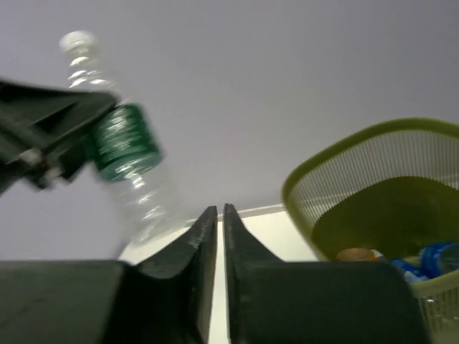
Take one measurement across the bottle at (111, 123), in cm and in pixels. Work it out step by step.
Real size ≈ 22.0 cm
Opposite edges: (72, 32), (160, 236)
Size in the image = √((160 - 72)² + (236 - 32)²) = 222 px
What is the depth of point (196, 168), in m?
0.881
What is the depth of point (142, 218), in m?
0.242
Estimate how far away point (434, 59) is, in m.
0.525
